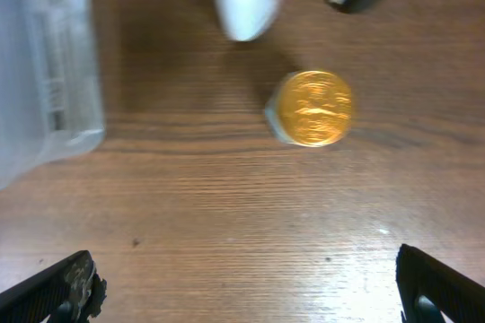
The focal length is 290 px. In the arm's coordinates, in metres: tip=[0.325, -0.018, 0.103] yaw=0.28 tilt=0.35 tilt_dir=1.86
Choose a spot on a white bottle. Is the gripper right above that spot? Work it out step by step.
White bottle: at (247, 14)
Spot straight below the gripper: (234, 197)
Error right in the picture ≈ 0.005 m
Error up in the picture ≈ 0.105 m
Picture right, in the arm's axes = (cos(yaw), sin(yaw)) = (cos(0.28), sin(0.28)) = (0.961, 0.276)
Picture up, in the arm's axes = (-sin(yaw), cos(yaw)) = (-0.276, 0.961)
Move = error right × picture right + error up × picture up = 0.005 × (0.961, 0.276) + 0.105 × (-0.276, 0.961) = (-0.024, 0.102) m
Goal = tip + move = (0.325, -0.018) + (-0.024, 0.102) = (0.301, 0.084) m
Distance to move = √((-0.024)² + 0.102²) = 0.105 m
Lined up (within 0.02 m)? 0.105 ≥ 0.02, so no
